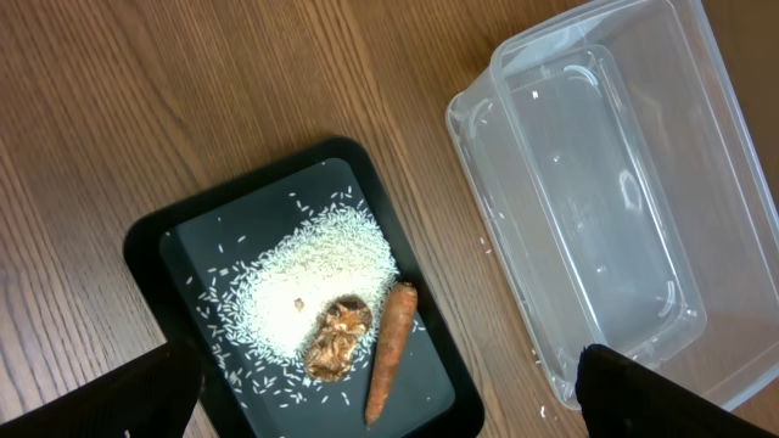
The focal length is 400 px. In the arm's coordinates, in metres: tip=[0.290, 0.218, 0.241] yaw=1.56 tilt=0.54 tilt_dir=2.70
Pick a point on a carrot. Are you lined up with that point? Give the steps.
Carrot: at (402, 298)
Where the gripper would land: (319, 268)
Gap right in the picture ≈ 0.065 m
Gap up in the picture ≈ -0.023 m
Picture right, in the arm's axes = (cos(yaw), sin(yaw)) = (cos(1.56), sin(1.56)) = (0.011, 1.000)
Picture up, in the arm's axes = (-sin(yaw), cos(yaw)) = (-1.000, 0.011)
Move = gap right * picture right + gap up * picture up = 0.065 * (0.011, 1.000) + (-0.023) * (-1.000, 0.011) = (0.024, 0.065) m
Goal = tip + move = (0.290, 0.218) + (0.024, 0.065) = (0.314, 0.283) m
Length of the move = sqrt(0.024^2 + 0.065^2) = 0.069 m
Lined up (within 0.02 m)? 0.069 >= 0.02, so no
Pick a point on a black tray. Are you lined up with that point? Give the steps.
Black tray: at (177, 236)
Where the gripper would land: (319, 268)
Gap right in the picture ≈ -0.111 m
Gap up in the picture ≈ 0.027 m
Picture right, in the arm's axes = (cos(yaw), sin(yaw)) = (cos(1.56), sin(1.56)) = (0.011, 1.000)
Picture up, in the arm's axes = (-sin(yaw), cos(yaw)) = (-1.000, 0.011)
Move = gap right * picture right + gap up * picture up = -0.111 * (0.011, 1.000) + 0.027 * (-1.000, 0.011) = (-0.028, -0.111) m
Goal = tip + move = (0.290, 0.218) + (-0.028, -0.111) = (0.262, 0.107) m
Length of the move = sqrt((-0.028)^2 + (-0.111)^2) = 0.114 m
Lined up (within 0.02 m)? 0.114 >= 0.02, so no
